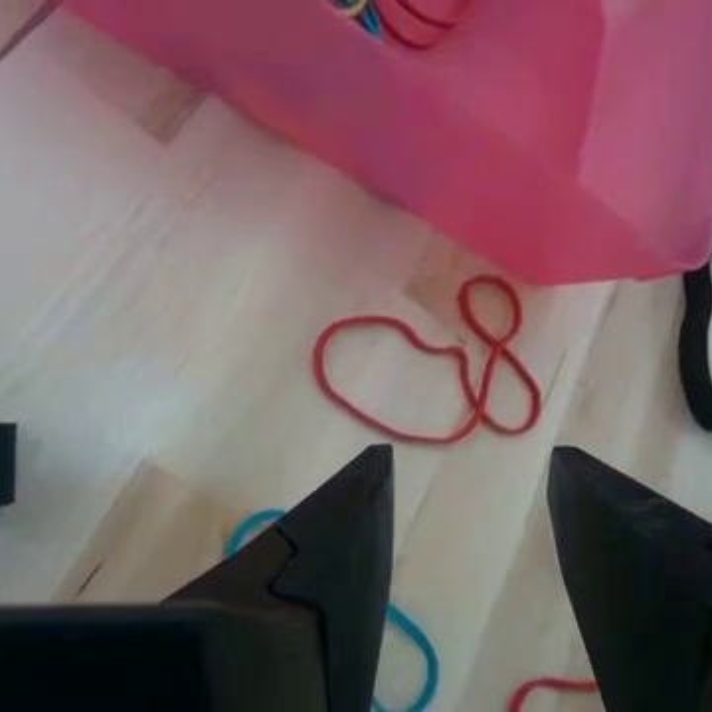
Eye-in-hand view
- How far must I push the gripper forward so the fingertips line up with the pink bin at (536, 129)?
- around 0.201 meters
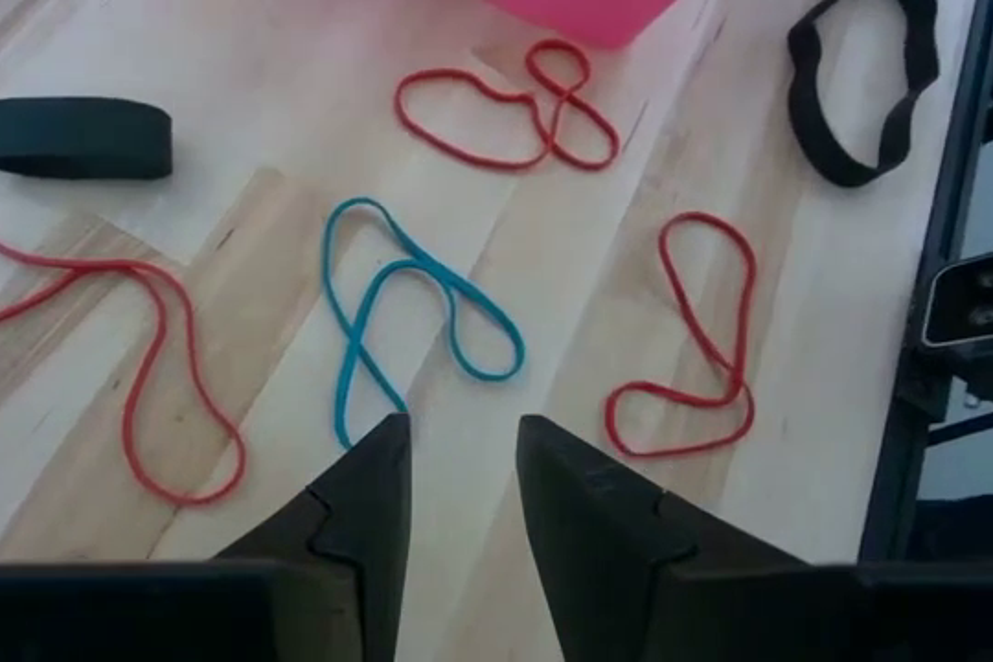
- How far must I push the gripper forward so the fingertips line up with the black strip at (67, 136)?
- around 0.101 meters
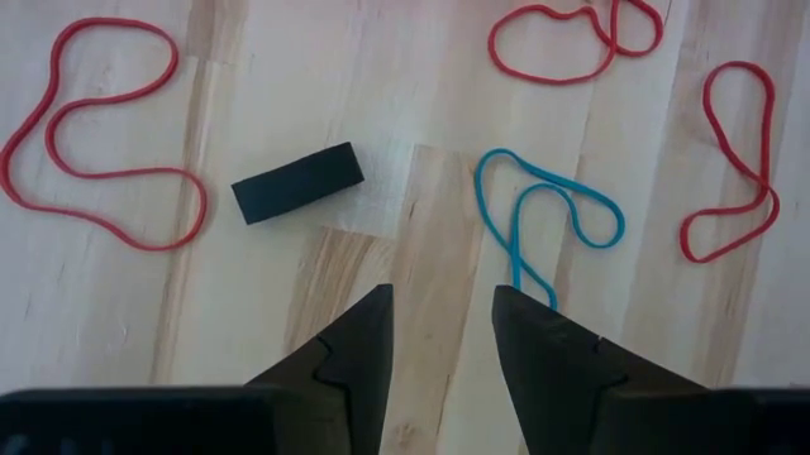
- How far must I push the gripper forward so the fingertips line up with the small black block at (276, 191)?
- around 0.074 meters
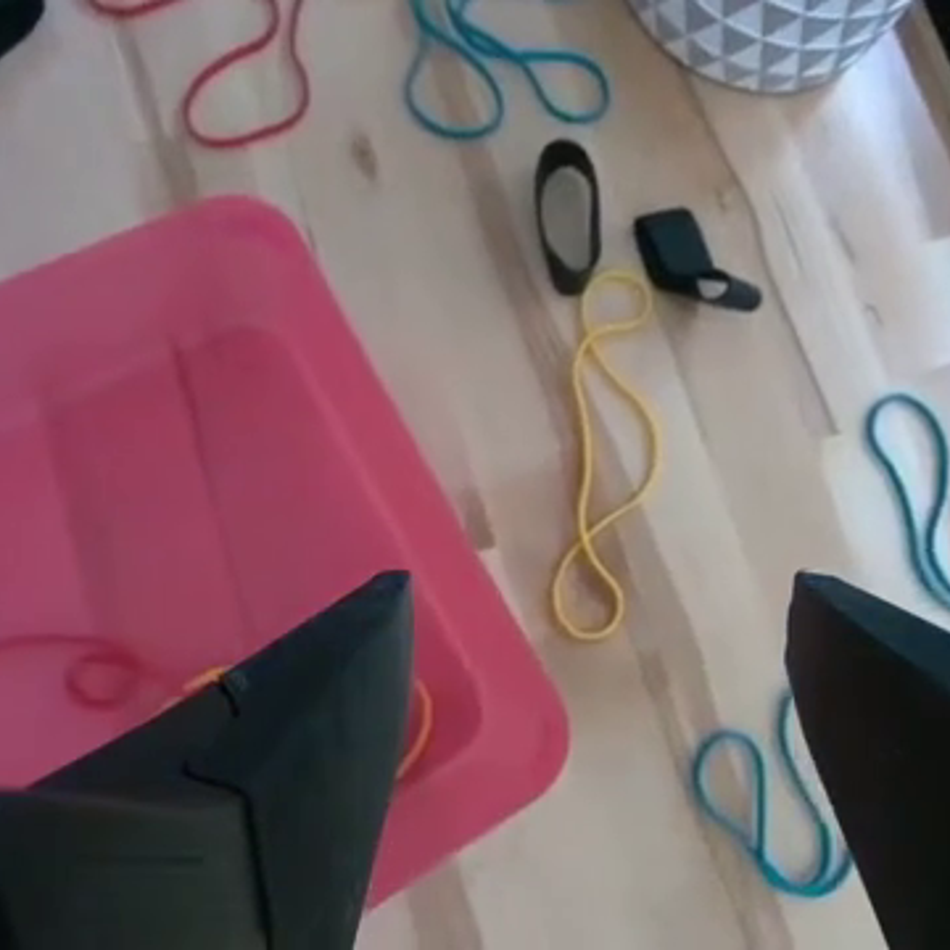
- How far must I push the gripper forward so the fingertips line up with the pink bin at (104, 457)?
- around 0.167 meters
